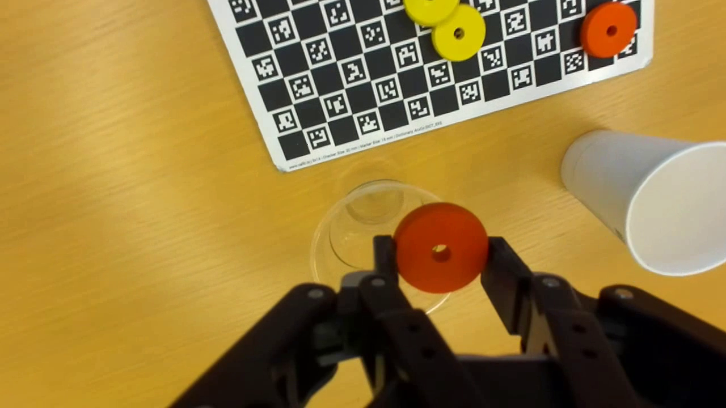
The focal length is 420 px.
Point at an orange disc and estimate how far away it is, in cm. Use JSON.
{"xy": [439, 237], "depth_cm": 16.2}
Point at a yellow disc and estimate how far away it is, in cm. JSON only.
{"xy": [460, 33], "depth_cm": 29.3}
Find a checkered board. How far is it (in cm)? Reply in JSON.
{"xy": [351, 85], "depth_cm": 30.7}
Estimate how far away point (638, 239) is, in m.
0.259
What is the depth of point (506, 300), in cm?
14.2
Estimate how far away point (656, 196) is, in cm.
25.2
